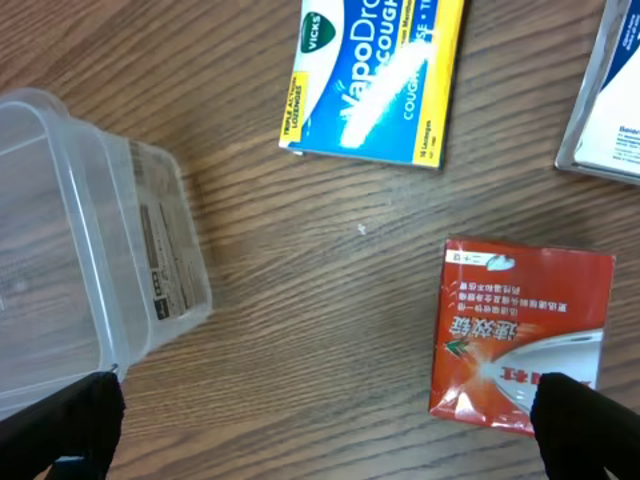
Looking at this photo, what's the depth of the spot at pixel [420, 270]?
About 23.4 centimetres

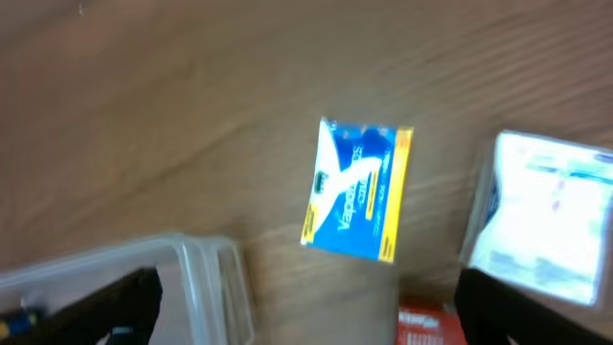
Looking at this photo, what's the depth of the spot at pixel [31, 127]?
About 41.8 centimetres

